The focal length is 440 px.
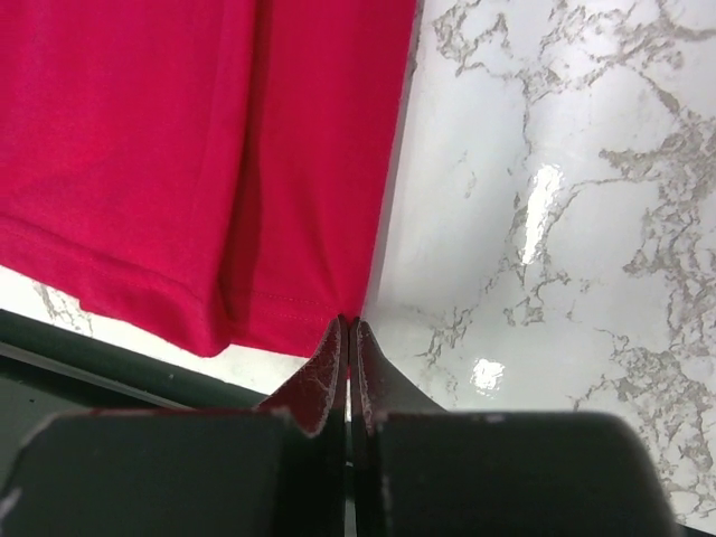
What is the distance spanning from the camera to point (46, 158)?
0.169 metres

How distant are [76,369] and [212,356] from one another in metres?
0.089

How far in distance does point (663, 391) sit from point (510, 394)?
46 mm

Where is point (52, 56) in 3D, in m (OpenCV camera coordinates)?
(-0.111, -0.078, 0.157)

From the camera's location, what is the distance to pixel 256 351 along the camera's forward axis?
0.564 ft

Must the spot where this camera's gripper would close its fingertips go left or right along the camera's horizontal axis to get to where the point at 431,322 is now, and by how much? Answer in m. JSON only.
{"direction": "right", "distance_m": 0.028}

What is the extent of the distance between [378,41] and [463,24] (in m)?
0.024

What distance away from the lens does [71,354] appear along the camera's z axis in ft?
0.669

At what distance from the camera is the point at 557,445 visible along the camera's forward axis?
0.032 metres

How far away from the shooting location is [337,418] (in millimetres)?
72

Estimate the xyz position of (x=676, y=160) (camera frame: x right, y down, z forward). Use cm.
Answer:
(8.8, -3.0, 11.8)

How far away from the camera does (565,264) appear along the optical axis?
133 mm

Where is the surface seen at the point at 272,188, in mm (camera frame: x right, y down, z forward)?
(-28, -27, 147)

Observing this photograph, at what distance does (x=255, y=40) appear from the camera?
0.136 m

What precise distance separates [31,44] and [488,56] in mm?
162

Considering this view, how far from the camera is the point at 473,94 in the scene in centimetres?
12.7

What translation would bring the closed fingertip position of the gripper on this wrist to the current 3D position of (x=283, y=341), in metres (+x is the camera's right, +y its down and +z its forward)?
(-0.025, 0.006, 0.012)

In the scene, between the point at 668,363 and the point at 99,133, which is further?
the point at 99,133

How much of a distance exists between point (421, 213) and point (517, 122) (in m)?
0.038

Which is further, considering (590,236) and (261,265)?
(261,265)

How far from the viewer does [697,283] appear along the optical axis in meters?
0.125

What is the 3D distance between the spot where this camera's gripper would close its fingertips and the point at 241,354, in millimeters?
52

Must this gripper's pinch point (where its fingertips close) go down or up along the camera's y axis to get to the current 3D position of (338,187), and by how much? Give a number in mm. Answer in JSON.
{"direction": "up", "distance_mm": 47}
